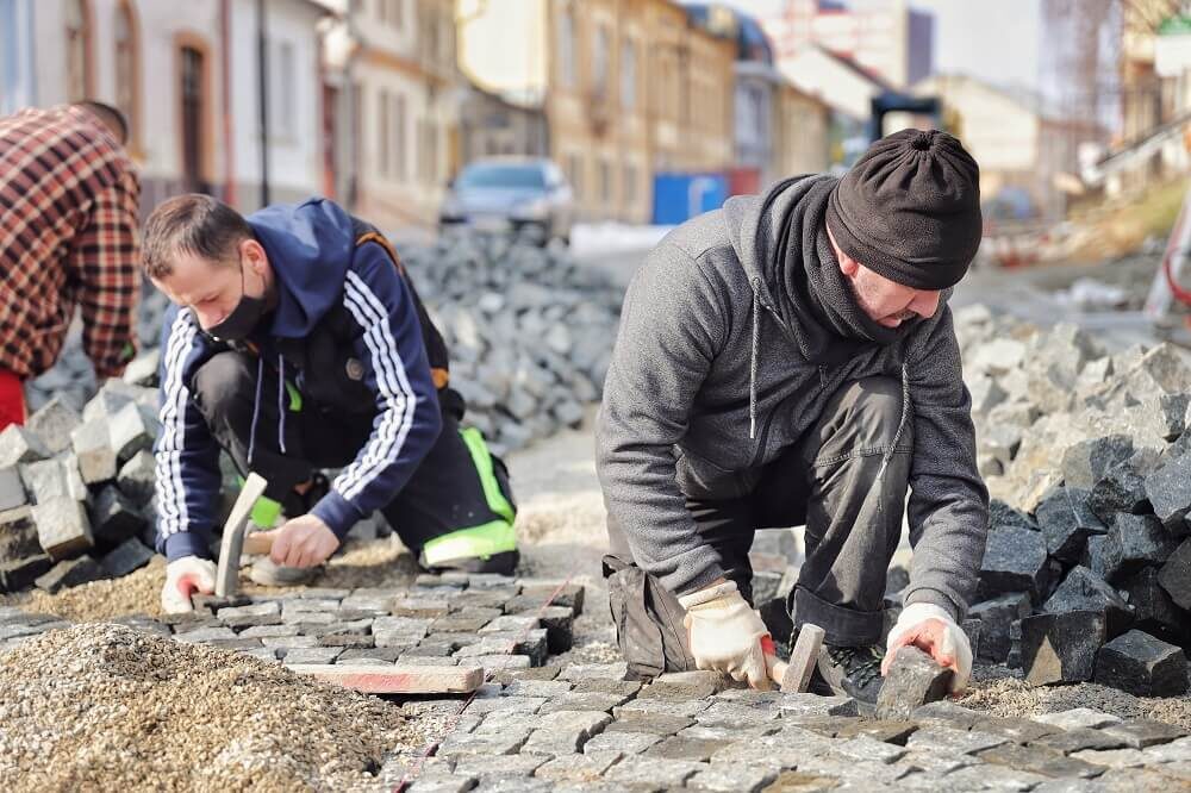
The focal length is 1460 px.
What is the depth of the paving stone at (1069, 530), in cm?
381.4
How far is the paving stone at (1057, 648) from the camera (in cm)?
334.2
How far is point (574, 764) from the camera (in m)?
2.629
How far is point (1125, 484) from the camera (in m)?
3.799
